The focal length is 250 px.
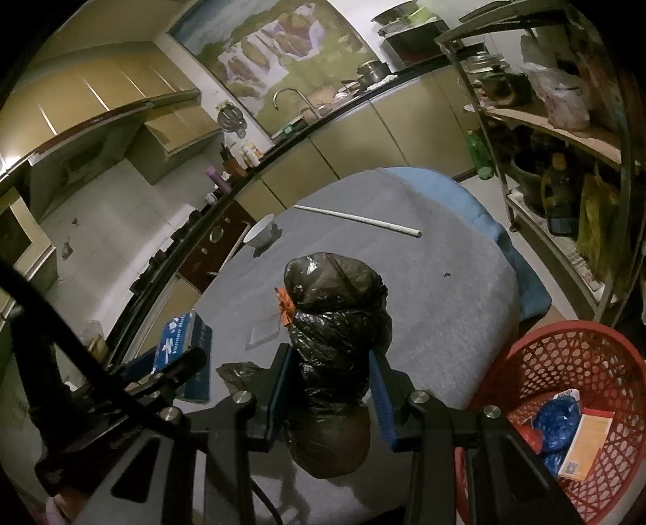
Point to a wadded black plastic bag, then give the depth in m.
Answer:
(335, 343), 0.110 m

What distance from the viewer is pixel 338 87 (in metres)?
1.48

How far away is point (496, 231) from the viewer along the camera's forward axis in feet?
0.78

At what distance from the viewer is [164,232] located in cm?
137.6

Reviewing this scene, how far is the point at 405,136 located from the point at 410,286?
1.32m

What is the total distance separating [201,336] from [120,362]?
25.07 inches

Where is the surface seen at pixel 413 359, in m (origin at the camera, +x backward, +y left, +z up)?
(-0.217, -0.082, -0.071)

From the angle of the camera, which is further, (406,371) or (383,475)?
(406,371)

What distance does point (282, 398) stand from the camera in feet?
0.29

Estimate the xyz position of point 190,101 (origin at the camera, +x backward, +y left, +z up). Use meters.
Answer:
(-1.441, 1.155, 1.552)

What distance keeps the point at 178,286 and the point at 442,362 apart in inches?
34.86

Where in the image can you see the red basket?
[573, 343]

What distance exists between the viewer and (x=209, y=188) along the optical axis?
1.84m

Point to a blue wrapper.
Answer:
(559, 422)

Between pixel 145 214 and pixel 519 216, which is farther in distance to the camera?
pixel 145 214

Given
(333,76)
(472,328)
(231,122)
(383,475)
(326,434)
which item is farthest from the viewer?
(231,122)

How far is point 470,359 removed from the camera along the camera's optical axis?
17.9 cm

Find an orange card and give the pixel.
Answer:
(585, 442)

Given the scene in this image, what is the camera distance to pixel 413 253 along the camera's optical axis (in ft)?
1.03

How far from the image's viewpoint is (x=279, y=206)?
1.62 meters
